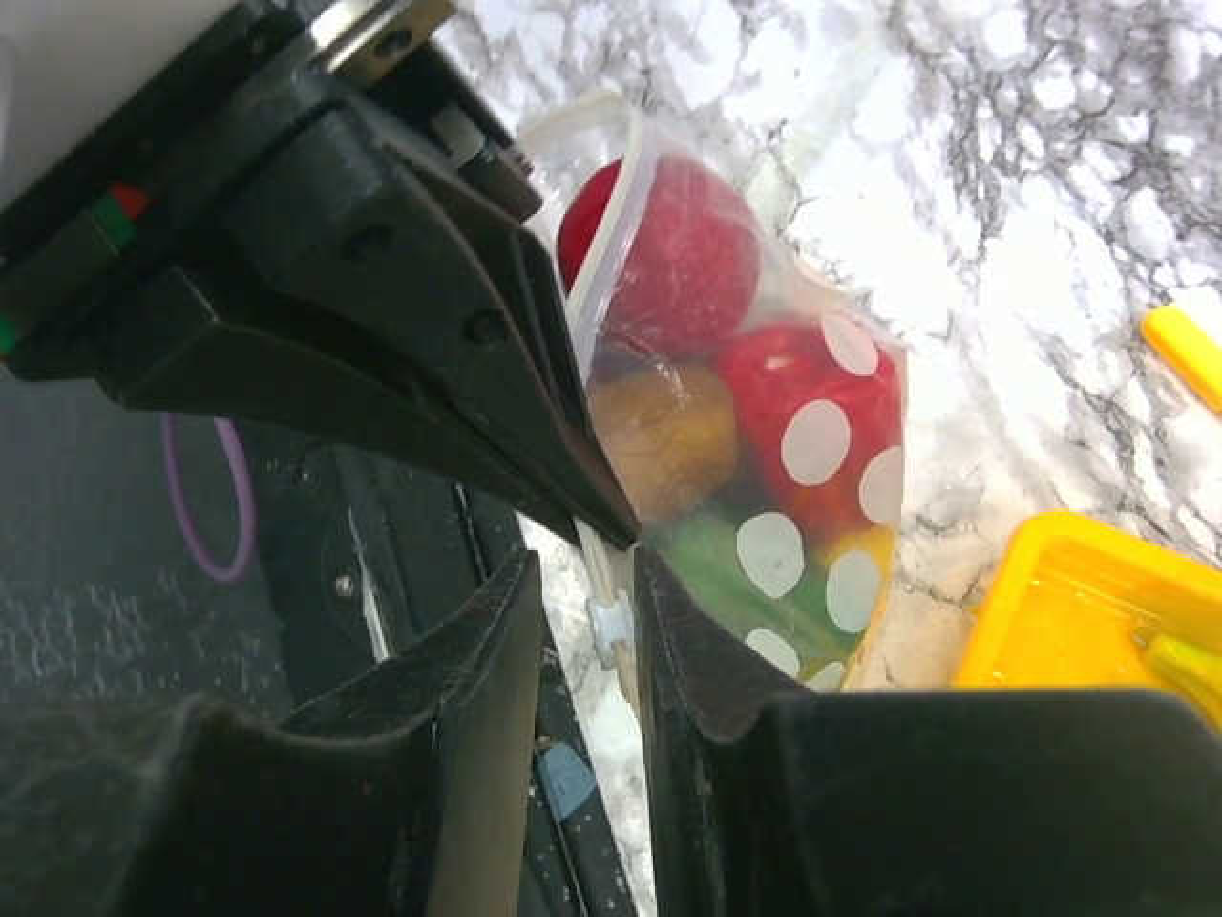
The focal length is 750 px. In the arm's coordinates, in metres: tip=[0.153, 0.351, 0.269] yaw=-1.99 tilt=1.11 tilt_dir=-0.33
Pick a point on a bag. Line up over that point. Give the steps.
Bag: pixel (745, 396)
Spot straight below the gripper: (620, 577)
Gap right in the image ≈ 0.033 m
Gap up in the image ≈ 0.059 m
Image right, in the arm's axes = (cos(yaw), sin(yaw)) = (cos(-1.99), sin(-1.99)) = (-0.407, -0.913)
Image up, in the arm's axes = (-sin(yaw), cos(yaw)) = (0.913, -0.407)
Move = gap right · image right + gap up · image up = 0.033 · (-0.407, -0.913) + 0.059 · (0.913, -0.407) = (0.040, -0.054) m
Goal = tip + move = (0.153, 0.351) + (0.040, -0.054) = (0.193, 0.297) m
Length of the move = √(0.040² + (-0.054)²) = 0.067 m
Lined up before the move (within 0.02 m)? 0.067 ≥ 0.02, so no
